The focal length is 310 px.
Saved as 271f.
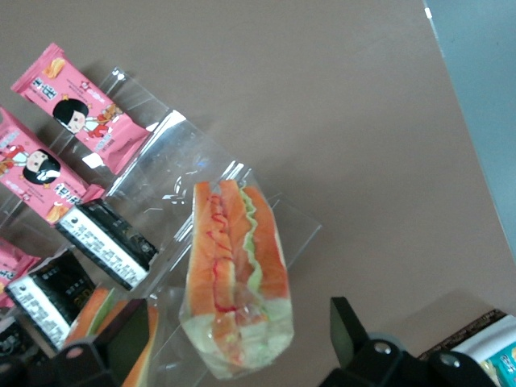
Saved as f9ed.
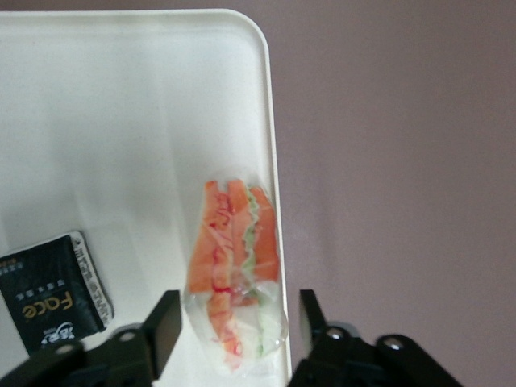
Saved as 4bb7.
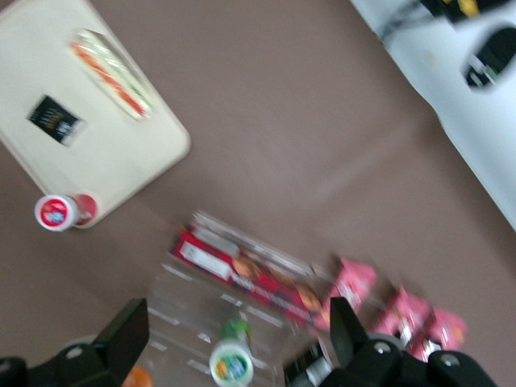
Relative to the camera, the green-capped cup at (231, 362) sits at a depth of 39.8 centimetres.
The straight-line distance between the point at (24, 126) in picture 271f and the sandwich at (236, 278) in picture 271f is 27.6 centimetres.
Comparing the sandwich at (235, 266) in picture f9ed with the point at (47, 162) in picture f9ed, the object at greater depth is the point at (47, 162) in picture f9ed.
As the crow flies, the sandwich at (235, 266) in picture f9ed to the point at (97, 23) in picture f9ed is 21.2 centimetres.
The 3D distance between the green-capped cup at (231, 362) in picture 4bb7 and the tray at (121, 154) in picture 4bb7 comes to 38.9 centimetres.
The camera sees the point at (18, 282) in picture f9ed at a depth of 20.6 centimetres.
